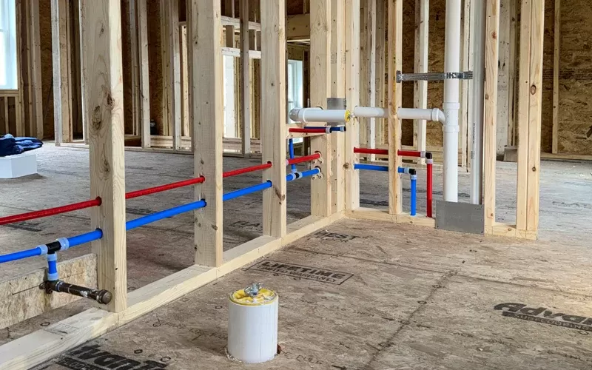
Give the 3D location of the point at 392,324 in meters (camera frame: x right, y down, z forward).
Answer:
(0.38, 0.55, 2.37)

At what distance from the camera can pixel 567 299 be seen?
2674 millimetres

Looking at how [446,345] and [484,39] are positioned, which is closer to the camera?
[446,345]

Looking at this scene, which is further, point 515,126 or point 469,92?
point 515,126

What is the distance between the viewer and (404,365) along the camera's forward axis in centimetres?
200

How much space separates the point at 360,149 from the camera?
14.4ft

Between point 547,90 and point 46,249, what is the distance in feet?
25.6

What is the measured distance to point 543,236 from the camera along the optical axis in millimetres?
3854

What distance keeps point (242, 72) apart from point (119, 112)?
625 centimetres

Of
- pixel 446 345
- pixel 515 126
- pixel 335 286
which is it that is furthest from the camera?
pixel 515 126

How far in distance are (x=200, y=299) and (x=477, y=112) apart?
2134mm

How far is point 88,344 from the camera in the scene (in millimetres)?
2176

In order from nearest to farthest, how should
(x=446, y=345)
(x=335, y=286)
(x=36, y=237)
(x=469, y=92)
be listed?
1. (x=446, y=345)
2. (x=335, y=286)
3. (x=36, y=237)
4. (x=469, y=92)

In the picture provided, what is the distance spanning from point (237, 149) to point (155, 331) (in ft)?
22.4

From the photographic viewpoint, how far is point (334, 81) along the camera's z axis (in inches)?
164

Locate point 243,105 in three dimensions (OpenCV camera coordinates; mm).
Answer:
(-730, -1098, 8305)

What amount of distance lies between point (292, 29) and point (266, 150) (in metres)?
6.16

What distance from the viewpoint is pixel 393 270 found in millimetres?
3115

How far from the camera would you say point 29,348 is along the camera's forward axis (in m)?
2.00

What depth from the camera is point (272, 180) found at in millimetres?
3588

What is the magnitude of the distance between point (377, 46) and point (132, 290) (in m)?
6.58

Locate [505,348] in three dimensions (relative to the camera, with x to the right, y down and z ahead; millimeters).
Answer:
(747, 583, 2148)

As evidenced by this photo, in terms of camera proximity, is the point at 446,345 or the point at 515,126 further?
the point at 515,126
